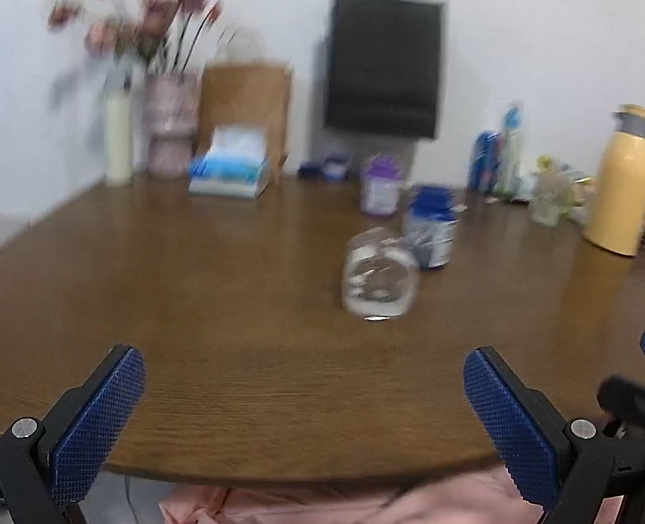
measured depth of point (494, 107): 0.87 m.
distance point (464, 155) to point (91, 333): 0.93 m.
distance from camera to point (91, 333): 0.27 m.
nearer of point (100, 343) and point (259, 195): Point (100, 343).
